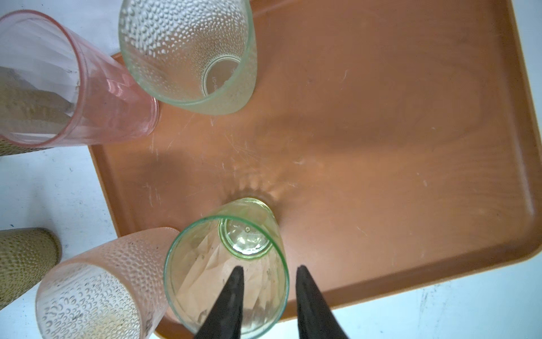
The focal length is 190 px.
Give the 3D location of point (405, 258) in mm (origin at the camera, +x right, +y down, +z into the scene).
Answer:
(127, 81, 178)

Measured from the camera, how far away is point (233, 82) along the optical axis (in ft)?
0.334

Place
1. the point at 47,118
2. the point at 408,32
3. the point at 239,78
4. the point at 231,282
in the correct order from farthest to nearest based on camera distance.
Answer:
the point at 408,32 → the point at 47,118 → the point at 239,78 → the point at 231,282

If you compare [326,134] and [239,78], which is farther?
[326,134]

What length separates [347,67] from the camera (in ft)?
0.553

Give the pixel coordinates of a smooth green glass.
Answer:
(226, 273)

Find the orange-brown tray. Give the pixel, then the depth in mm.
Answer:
(381, 117), 169 mm

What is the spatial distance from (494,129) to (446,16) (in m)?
0.099

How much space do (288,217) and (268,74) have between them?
126 mm

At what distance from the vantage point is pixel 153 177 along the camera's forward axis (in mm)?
190

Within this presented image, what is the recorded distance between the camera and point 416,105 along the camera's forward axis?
0.167 meters

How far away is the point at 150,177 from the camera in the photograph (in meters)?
0.190

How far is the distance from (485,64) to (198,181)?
0.270m

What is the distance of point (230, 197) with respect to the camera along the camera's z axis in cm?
18.6

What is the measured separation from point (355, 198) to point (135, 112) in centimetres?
20.1

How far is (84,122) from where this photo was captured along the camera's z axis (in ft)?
0.377

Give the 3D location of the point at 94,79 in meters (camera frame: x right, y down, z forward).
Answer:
(-0.105, -0.049, 0.114)

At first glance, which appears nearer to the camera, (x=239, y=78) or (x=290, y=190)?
(x=239, y=78)

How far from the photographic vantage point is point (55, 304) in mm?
127
